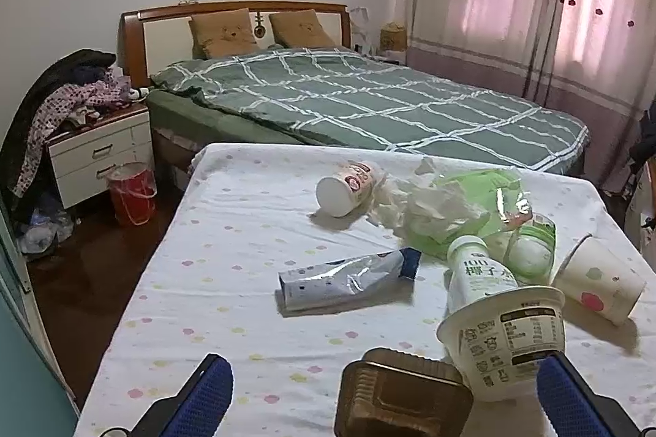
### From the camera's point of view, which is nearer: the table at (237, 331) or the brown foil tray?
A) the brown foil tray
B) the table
A

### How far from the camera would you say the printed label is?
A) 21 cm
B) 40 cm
A

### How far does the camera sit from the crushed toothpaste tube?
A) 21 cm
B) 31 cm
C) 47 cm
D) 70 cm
B

